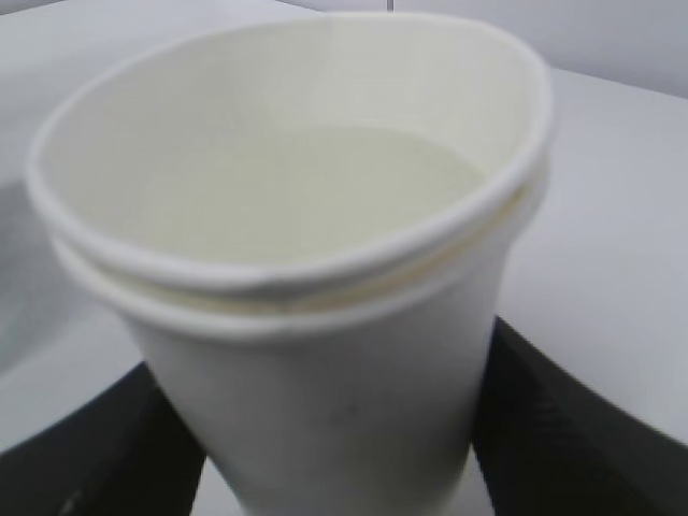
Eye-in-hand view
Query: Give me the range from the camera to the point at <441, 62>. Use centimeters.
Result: It's roughly 9.8 centimeters from the lens.
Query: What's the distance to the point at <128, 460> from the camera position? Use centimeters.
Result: About 7.2 centimeters from the camera.
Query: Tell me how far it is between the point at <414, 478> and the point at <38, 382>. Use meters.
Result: That's roughly 0.140 meters.
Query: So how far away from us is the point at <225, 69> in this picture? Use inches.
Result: Roughly 4.1 inches.
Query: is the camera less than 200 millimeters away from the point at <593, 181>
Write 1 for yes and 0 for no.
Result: 0
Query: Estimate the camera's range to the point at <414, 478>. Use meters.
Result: I'd estimate 0.094 meters.
